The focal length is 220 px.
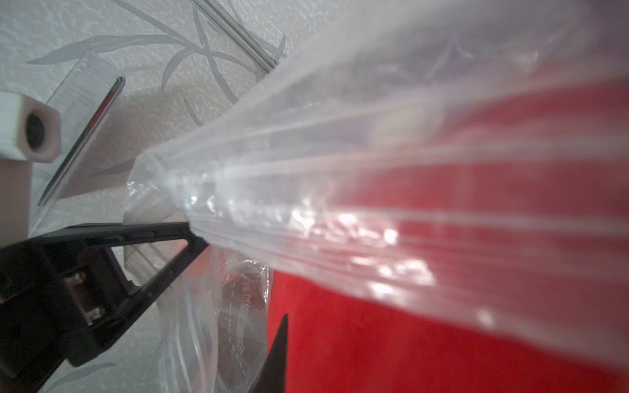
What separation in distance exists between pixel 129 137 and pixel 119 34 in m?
0.201

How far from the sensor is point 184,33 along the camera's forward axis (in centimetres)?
54.7

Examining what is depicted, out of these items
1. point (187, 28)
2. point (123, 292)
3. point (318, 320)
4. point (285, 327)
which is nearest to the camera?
point (285, 327)

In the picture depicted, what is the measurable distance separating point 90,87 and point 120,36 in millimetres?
126

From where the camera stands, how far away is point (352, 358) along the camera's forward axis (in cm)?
11.2

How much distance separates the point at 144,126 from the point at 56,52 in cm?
16.7

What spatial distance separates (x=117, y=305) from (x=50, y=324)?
25mm

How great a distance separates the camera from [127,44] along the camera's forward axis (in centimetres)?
47.6

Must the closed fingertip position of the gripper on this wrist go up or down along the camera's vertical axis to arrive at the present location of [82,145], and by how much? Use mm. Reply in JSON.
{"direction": "up", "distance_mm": 134}

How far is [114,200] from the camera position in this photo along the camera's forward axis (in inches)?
18.27

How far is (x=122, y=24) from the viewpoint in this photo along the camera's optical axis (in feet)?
1.541

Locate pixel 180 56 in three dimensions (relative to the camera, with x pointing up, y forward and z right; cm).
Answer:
(32.3, 54.4, -31.2)

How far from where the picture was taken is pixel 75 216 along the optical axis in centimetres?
42.6

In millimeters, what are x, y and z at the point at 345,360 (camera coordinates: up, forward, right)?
(-76, 111, 19)

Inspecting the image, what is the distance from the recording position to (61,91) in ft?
1.337

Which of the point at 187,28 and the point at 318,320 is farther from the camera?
the point at 187,28

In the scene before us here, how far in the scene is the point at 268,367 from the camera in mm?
66

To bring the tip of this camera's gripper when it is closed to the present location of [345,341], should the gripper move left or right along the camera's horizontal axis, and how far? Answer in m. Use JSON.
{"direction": "right", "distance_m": 0.020}

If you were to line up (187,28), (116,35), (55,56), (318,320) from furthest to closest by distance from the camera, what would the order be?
1. (187,28)
2. (116,35)
3. (55,56)
4. (318,320)

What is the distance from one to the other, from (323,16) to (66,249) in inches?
24.16

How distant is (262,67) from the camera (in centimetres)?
68.4

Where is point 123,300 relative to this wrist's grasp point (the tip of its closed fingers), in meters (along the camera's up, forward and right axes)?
(-0.006, 0.036, -0.110)

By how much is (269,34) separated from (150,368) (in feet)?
2.722

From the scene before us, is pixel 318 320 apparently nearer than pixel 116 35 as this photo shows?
Yes

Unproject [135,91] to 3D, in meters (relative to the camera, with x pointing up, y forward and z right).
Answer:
(0.217, 0.487, -0.379)

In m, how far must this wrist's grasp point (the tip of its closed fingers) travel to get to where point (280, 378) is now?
0.035

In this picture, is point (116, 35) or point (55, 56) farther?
point (116, 35)
